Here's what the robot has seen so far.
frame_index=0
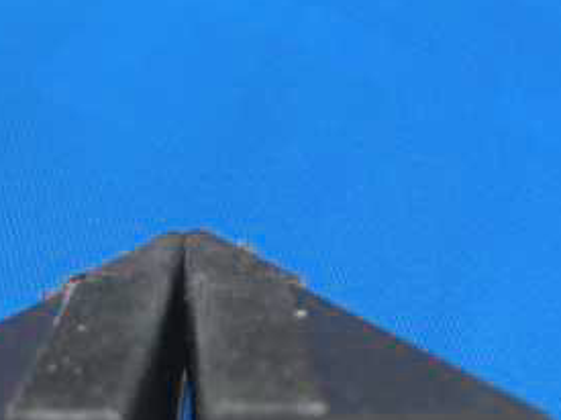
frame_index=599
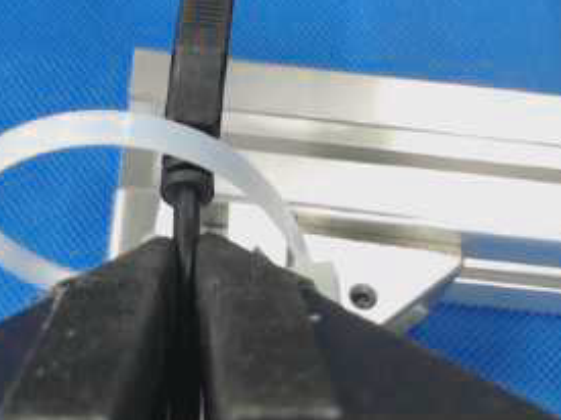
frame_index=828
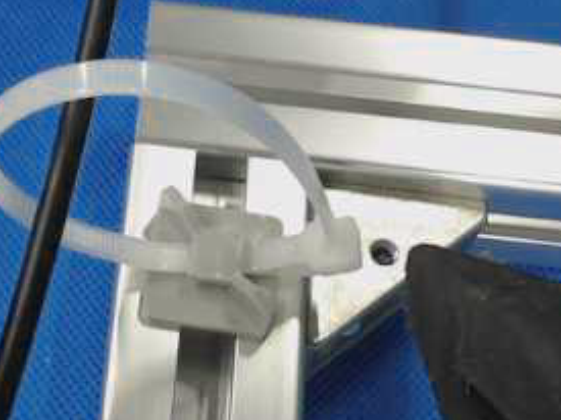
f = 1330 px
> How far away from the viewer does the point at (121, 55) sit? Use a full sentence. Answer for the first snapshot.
Relative to the camera, the point at (121, 55) sits at a depth of 30.9 cm.
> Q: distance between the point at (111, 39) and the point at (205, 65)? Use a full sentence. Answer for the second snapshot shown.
The distance of the point at (111, 39) from the point at (205, 65) is about 10.4 cm.
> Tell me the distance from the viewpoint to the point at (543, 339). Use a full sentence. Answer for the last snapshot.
Along the camera's viewing axis, the point at (543, 339) is 11.4 cm out.
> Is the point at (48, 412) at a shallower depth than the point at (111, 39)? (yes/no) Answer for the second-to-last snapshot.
Yes.
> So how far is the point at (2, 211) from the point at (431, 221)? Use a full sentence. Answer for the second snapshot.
In the real scene, the point at (2, 211) and the point at (431, 221) are separated by 7.8 cm, point to point.
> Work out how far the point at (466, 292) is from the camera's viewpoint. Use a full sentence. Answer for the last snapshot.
Judging by eye, the point at (466, 292) is 13.1 cm from the camera.
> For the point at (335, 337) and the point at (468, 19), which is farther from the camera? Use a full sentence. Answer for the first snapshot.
Comparing the point at (468, 19) and the point at (335, 337), the more distant object is the point at (468, 19).
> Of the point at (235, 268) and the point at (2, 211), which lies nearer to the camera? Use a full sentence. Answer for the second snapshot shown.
Between the point at (235, 268) and the point at (2, 211), the one closer to the camera is the point at (235, 268).
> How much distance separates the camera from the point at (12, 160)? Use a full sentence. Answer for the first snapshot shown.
Judging by eye, the point at (12, 160) is 28.1 cm from the camera.
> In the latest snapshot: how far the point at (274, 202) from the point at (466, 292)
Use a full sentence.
Going straight from the point at (274, 202) to the point at (466, 292) covers 7.5 cm.
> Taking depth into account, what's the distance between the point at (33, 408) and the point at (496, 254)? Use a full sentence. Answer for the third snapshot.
The estimated distance from the point at (496, 254) to the point at (33, 408) is 8.3 cm.
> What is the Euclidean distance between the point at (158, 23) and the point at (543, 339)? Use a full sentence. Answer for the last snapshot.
The segment joining the point at (158, 23) and the point at (543, 339) has a length of 12.2 cm.
